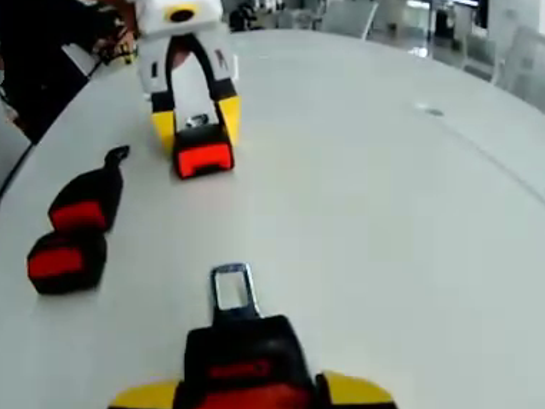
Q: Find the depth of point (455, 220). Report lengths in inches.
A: The depth is 8.1 in.
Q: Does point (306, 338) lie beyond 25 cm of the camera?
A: Nope.
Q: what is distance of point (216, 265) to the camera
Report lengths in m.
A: 0.175 m.
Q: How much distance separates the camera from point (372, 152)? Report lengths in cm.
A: Close to 28.8 cm.
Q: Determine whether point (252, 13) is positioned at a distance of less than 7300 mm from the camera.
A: Yep.
